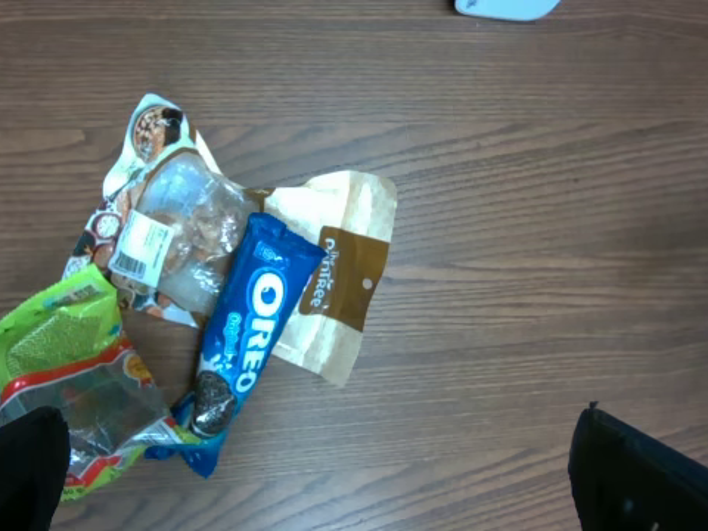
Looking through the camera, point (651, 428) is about 45 cm away.
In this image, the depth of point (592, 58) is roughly 46 cm.
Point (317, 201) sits 34 cm from the camera.
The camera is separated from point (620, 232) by 46 cm.
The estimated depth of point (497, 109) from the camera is 43 cm.
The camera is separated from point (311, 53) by 40 cm.
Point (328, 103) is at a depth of 40 cm.
